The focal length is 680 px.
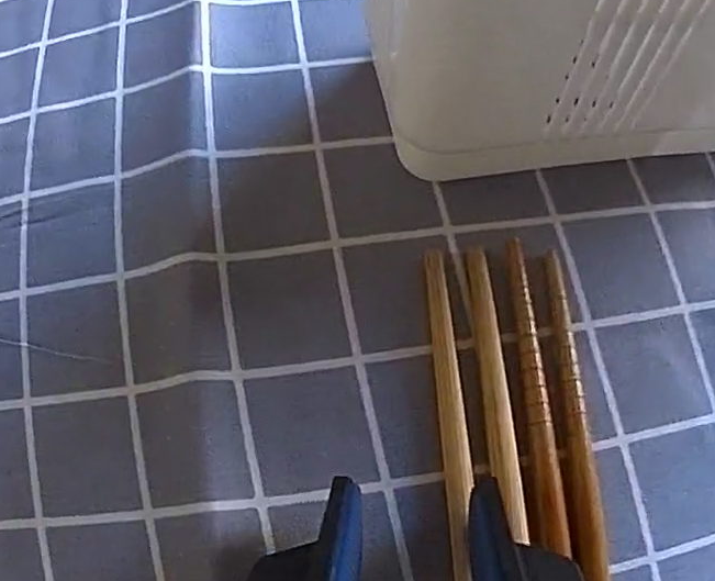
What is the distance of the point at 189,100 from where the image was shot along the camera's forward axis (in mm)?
168

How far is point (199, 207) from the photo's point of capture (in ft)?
0.513

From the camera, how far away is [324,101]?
0.551 feet

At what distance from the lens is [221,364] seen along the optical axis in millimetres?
142

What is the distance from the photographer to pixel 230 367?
0.142 m

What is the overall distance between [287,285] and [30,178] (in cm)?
7.6

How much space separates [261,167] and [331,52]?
40 millimetres

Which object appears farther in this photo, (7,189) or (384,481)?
(7,189)

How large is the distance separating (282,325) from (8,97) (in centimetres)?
10.9

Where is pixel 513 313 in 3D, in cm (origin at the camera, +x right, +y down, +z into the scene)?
(3.4, 0.5, 14.7)

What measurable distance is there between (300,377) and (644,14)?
9.9 centimetres

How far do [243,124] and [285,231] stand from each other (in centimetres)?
3.3

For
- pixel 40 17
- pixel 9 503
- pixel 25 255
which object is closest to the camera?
pixel 9 503

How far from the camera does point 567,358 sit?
140 mm

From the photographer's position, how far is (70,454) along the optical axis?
135 mm

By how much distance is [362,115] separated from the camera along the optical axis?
167 mm

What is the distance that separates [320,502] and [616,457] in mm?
64

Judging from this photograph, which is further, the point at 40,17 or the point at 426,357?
the point at 40,17

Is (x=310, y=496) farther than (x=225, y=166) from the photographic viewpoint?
No

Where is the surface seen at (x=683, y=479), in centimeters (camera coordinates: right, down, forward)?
(7.2, 4.1, 13.3)

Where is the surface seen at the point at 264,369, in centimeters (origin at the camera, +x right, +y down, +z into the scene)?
(-2.0, 1.7, 14.2)

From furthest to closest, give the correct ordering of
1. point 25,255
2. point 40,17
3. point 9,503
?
point 40,17
point 25,255
point 9,503

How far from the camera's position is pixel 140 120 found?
0.166m
